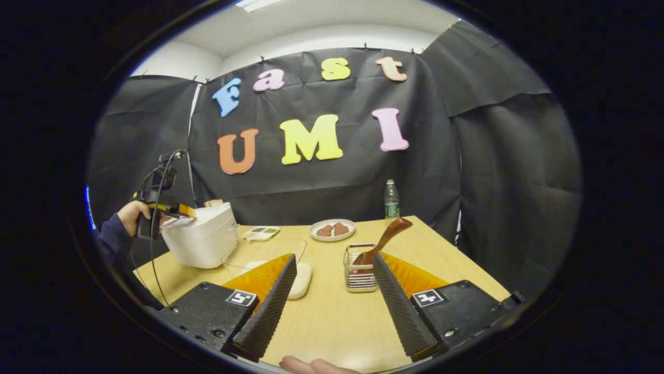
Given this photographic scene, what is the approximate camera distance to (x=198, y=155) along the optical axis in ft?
2.772

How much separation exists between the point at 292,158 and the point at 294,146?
0.081 m

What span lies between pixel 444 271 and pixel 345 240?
0.389m

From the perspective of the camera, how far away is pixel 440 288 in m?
0.066

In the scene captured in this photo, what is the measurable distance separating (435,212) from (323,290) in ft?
2.781

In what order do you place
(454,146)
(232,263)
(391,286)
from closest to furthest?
(391,286) < (232,263) < (454,146)

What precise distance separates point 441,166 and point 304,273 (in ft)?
3.054

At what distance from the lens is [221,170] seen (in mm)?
899

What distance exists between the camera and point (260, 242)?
645mm

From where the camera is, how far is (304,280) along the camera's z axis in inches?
14.26

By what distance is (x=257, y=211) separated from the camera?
0.929 metres

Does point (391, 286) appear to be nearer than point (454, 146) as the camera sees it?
Yes

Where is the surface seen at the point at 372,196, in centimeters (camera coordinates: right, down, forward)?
(21.6, 3.3, 90.1)

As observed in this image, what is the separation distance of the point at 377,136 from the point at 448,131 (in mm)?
473

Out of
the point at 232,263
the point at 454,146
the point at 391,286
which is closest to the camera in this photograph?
the point at 391,286

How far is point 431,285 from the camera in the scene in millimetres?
78

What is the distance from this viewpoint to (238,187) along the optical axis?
36.04 inches

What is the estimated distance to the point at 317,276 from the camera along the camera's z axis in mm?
399

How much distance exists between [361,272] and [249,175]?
87.9 centimetres

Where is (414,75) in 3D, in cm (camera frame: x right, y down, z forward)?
(54.1, -87.7, 75.1)

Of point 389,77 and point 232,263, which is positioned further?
point 389,77

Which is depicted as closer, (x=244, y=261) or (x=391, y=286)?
(x=391, y=286)

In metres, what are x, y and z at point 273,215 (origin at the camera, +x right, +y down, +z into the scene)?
(-0.359, 0.165, 0.933)
